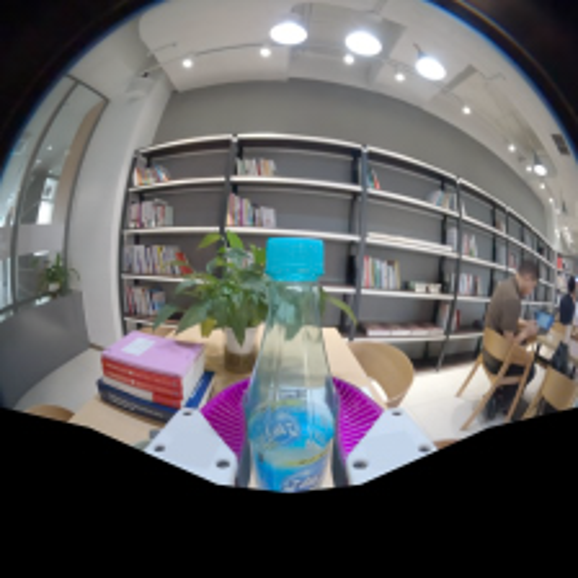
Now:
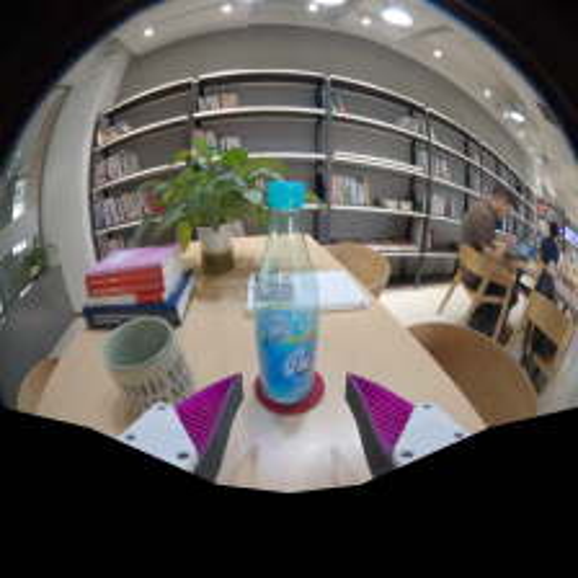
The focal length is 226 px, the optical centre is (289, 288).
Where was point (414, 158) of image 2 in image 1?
[444, 236]
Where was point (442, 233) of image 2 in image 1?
[467, 313]
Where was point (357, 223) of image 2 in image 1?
[385, 306]
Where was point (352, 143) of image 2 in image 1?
[385, 222]
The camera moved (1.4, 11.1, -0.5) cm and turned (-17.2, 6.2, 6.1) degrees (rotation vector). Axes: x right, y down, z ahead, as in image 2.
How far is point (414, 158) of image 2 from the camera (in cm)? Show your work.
Match in image 1: (444, 236)
Lens distortion: too large to triangulate
Estimated depth: about 185.9 cm
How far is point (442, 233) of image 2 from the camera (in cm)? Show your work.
Match in image 1: (467, 313)
Lens distortion: too large to triangulate
Estimated depth: about 237.0 cm
